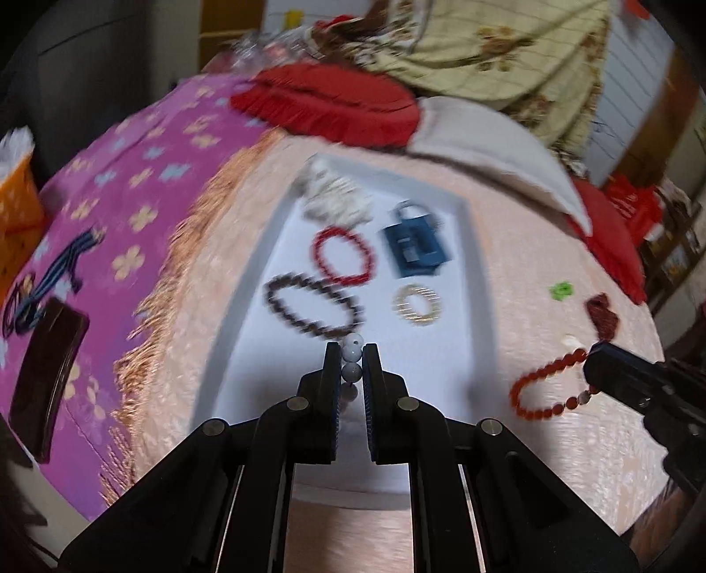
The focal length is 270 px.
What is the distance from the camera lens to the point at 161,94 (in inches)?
37.36

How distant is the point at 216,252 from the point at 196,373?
0.376 ft

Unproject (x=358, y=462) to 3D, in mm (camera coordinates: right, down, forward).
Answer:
(7, 121, 161)

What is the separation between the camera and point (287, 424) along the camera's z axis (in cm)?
7.1

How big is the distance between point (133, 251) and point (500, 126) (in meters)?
0.622

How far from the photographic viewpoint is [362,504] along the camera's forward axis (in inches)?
5.61

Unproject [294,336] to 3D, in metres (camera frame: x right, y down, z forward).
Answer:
(-0.041, 0.037, 0.203)

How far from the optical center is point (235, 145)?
0.346 metres

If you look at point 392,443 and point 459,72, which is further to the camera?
point 459,72

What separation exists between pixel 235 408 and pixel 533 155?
593 millimetres

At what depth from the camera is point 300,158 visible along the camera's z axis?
1.134ft

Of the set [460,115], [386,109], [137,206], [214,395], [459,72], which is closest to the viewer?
[214,395]

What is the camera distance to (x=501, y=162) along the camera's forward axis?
0.389m

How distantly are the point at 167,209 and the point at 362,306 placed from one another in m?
0.245

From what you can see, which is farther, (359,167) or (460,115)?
(460,115)

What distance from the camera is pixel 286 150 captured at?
0.352 meters

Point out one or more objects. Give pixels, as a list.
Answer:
- orange-red bead bracelet [547, 383]

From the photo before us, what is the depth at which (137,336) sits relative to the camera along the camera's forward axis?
6.78 inches
